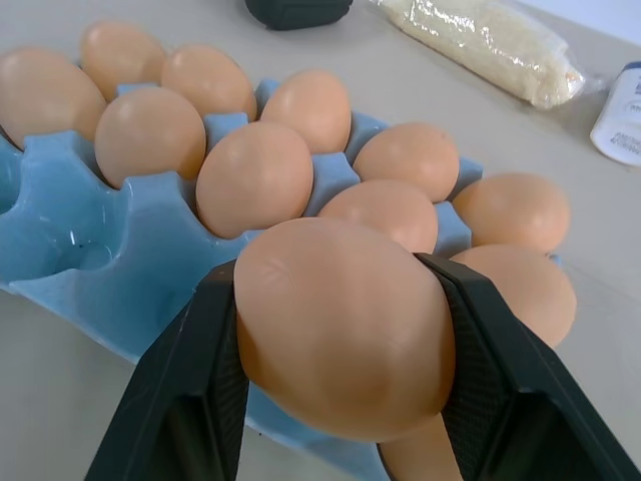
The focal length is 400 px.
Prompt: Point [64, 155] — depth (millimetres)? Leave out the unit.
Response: 149

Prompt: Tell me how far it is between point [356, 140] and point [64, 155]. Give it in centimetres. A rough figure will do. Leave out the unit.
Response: 13

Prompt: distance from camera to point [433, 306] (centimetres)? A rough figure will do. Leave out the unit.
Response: 7

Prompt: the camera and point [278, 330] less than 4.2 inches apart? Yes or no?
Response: yes

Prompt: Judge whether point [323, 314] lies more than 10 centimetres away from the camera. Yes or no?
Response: no

